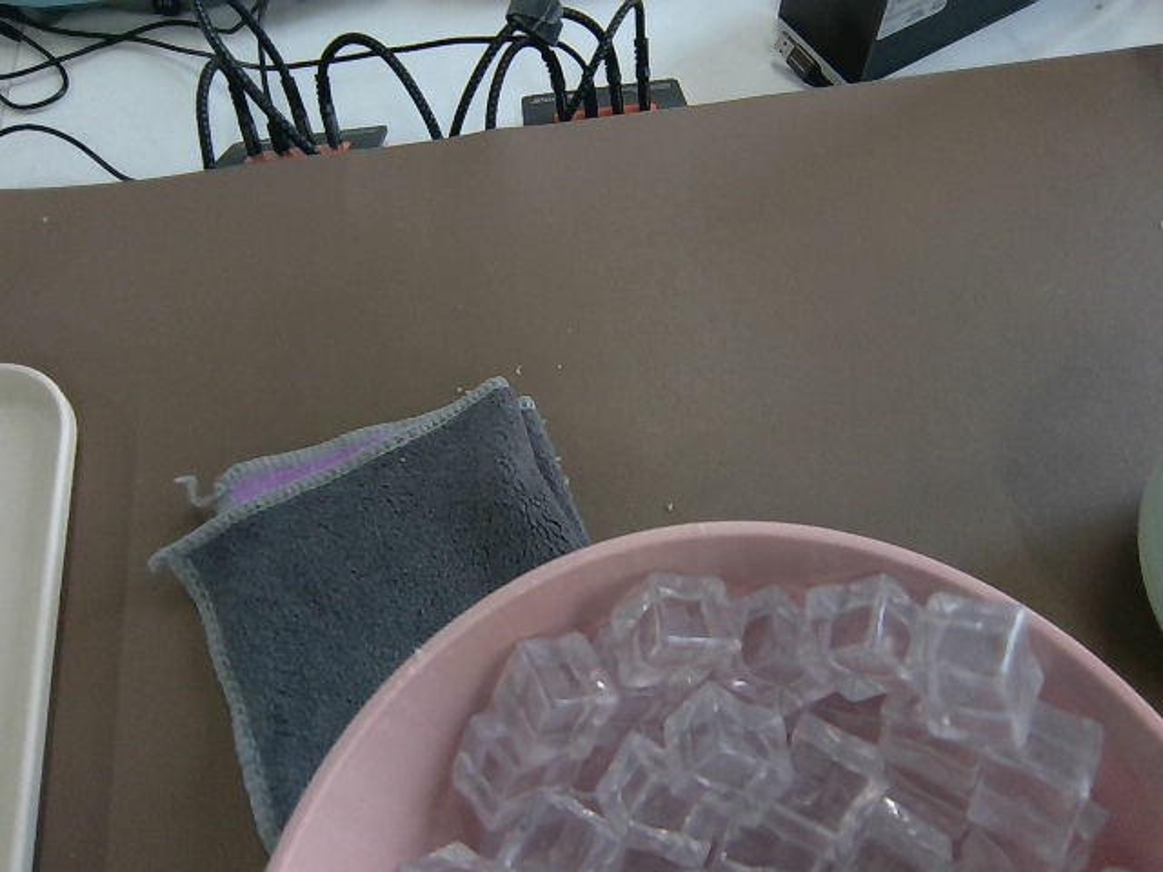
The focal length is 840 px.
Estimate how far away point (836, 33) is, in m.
0.494
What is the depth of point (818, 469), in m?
0.297
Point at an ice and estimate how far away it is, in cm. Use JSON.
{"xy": [862, 622], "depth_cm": 19.3}
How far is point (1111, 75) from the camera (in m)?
0.367
